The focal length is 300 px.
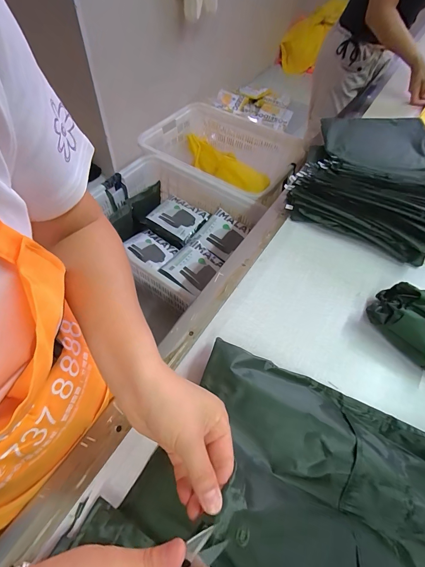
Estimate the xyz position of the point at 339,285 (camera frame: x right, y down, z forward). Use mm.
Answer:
(245, 2, 600)

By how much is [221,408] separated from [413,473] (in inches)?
11.50

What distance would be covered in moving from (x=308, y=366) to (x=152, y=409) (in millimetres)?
328

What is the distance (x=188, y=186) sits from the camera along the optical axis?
1.43 m

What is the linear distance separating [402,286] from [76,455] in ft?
1.90

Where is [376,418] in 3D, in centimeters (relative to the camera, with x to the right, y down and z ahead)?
(23.2, 19.2, 45.3)

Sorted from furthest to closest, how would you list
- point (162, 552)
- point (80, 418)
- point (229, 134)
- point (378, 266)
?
point (229, 134)
point (378, 266)
point (80, 418)
point (162, 552)

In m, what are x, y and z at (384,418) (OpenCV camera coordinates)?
(0.243, 0.191, 0.453)

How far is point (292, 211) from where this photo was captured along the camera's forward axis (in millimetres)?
685

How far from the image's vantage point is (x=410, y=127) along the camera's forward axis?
0.83m

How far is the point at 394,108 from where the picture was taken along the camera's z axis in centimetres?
105.3

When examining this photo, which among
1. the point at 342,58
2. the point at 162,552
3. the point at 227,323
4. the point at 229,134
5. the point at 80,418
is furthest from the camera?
the point at 229,134

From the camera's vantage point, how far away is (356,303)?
22.72 inches

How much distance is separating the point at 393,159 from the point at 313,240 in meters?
0.32

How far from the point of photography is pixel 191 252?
1.27m

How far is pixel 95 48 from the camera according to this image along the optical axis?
4.167 ft

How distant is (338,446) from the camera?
39.7 cm

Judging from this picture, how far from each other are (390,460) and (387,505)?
48 millimetres

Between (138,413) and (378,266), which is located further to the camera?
(378,266)

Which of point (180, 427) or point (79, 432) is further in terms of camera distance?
point (79, 432)

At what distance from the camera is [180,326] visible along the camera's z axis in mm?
520

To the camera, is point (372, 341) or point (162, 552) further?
point (372, 341)

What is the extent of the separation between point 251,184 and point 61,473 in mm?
1536
